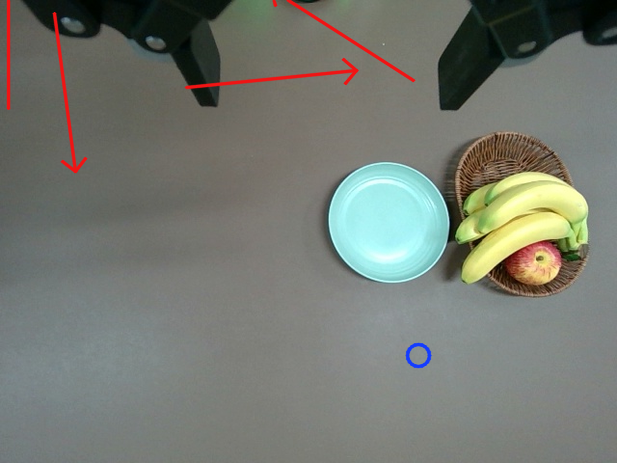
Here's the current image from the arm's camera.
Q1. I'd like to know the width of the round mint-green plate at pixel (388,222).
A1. Roughly 19.9 cm

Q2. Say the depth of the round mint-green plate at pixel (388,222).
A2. Roughly 62.5 cm

